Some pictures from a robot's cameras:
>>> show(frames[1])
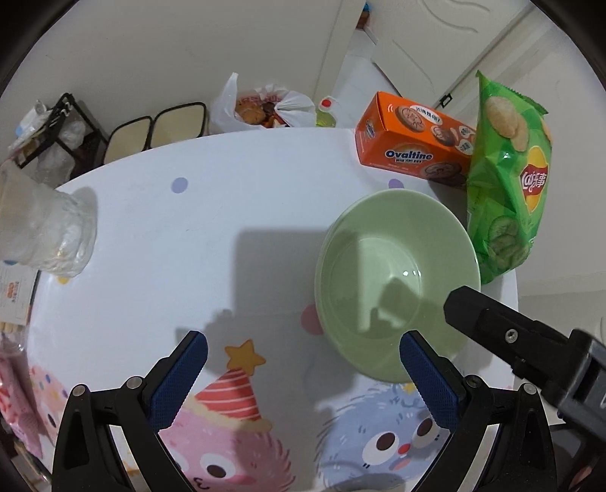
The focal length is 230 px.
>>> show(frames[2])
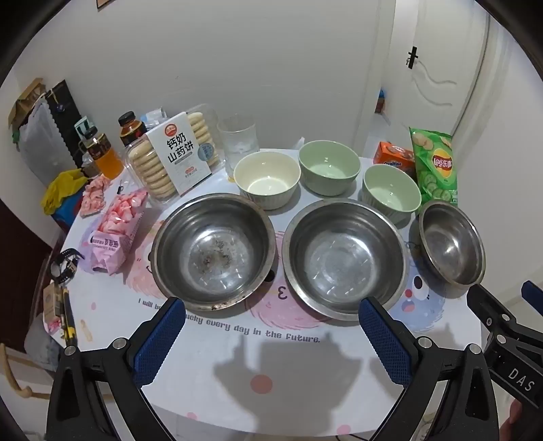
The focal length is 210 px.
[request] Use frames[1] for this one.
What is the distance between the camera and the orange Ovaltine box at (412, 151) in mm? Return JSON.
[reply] {"estimate_mm": 160}
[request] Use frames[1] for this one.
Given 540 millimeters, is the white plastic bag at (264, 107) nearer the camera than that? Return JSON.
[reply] {"estimate": false}
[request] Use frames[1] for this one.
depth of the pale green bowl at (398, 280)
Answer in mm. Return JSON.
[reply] {"estimate_mm": 183}
